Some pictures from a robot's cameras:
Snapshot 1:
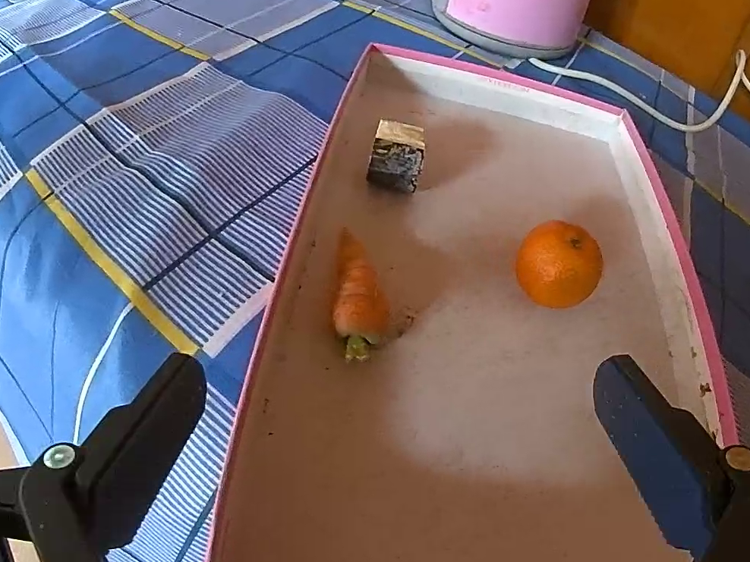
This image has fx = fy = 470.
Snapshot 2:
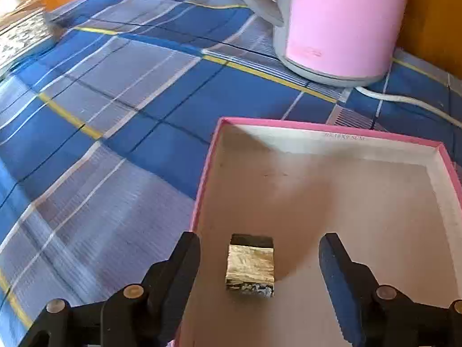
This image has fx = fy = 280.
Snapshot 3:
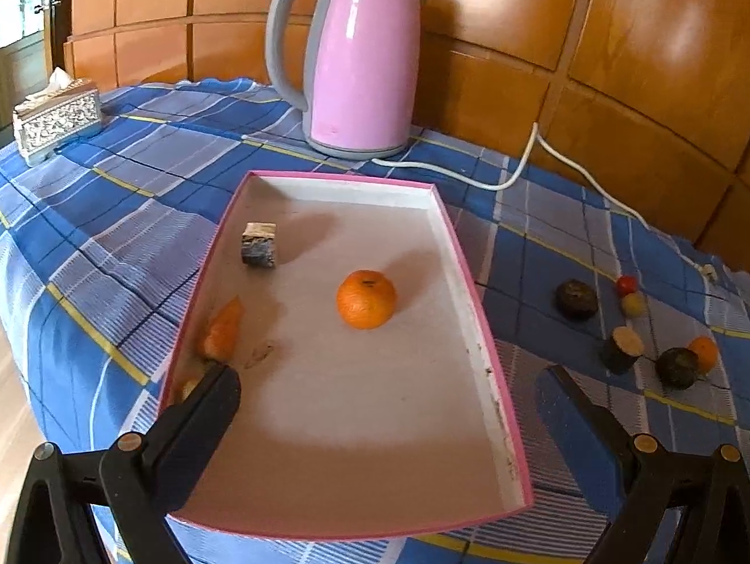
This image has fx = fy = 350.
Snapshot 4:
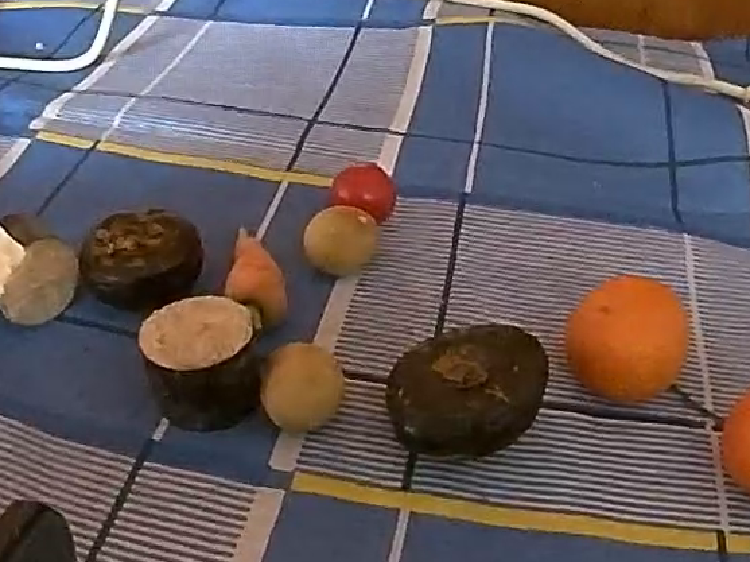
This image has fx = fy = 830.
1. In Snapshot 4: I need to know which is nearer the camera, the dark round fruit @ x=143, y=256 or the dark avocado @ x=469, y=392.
the dark avocado
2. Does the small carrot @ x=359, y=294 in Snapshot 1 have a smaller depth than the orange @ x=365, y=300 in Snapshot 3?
yes
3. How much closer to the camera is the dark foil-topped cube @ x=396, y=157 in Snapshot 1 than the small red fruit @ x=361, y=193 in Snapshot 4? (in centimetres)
10.3 cm
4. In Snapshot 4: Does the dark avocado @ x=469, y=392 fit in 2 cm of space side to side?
no
